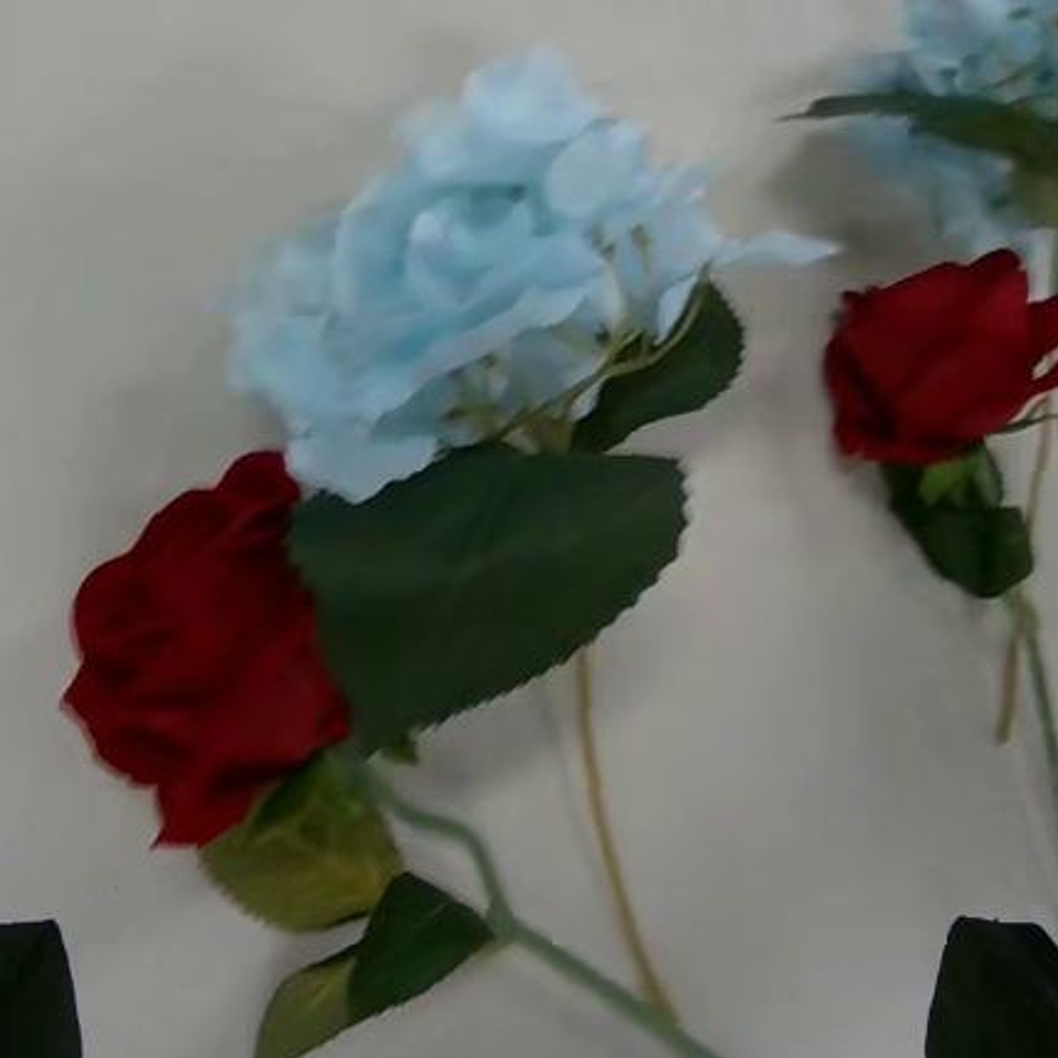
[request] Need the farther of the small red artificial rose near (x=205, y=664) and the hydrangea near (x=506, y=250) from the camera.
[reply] the hydrangea
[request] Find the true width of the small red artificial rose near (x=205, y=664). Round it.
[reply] 2 inches
